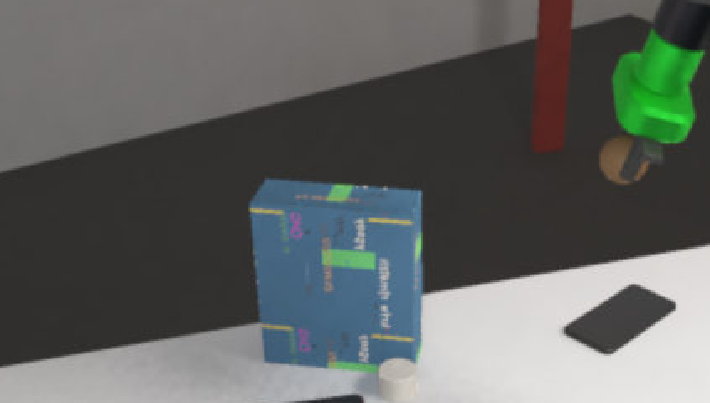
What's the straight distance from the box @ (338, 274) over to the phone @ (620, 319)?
Around 0.352 metres.
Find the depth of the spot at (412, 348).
1.157 metres.
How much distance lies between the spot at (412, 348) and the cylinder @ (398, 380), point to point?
approx 0.048 metres
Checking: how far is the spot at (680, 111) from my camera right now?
It's about 0.795 metres away.
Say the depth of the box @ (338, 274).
Roughly 1.134 metres from the viewpoint.
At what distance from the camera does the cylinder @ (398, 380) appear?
The cylinder @ (398, 380) sits about 1.121 metres away.
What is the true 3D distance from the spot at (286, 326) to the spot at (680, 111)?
About 0.539 metres apart.
